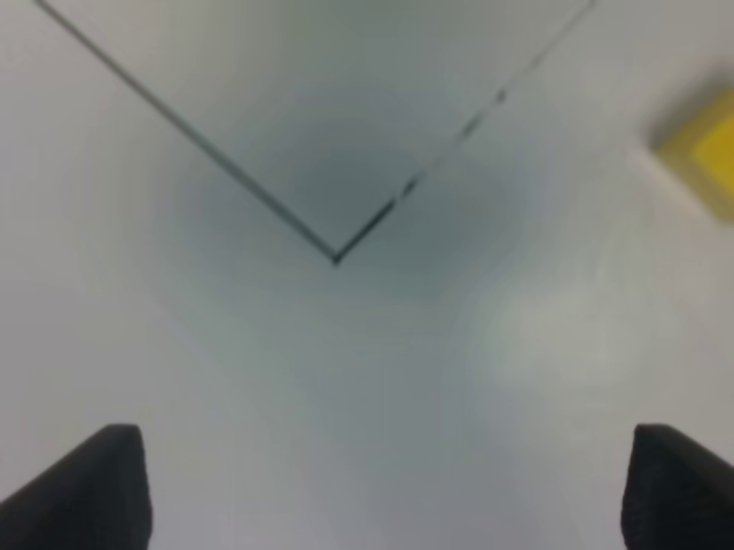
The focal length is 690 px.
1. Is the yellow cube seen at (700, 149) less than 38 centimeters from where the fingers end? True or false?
true
